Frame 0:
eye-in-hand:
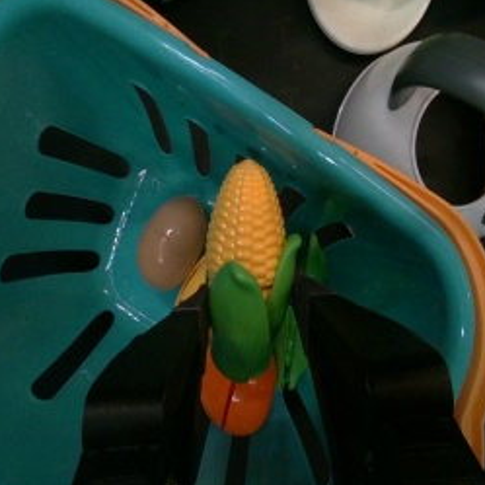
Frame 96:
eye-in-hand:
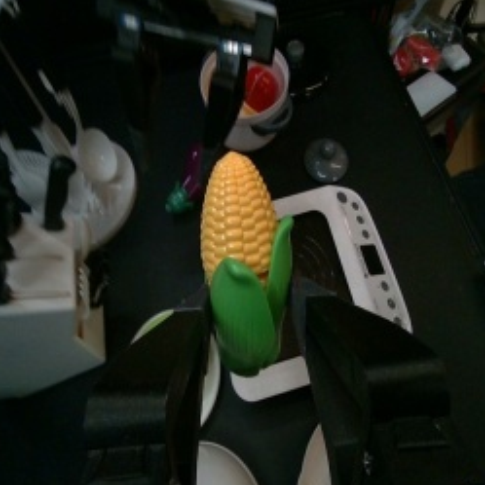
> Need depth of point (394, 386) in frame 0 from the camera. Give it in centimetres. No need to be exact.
About 7 centimetres.
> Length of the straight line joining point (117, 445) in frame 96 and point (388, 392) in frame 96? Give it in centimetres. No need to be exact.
6 centimetres
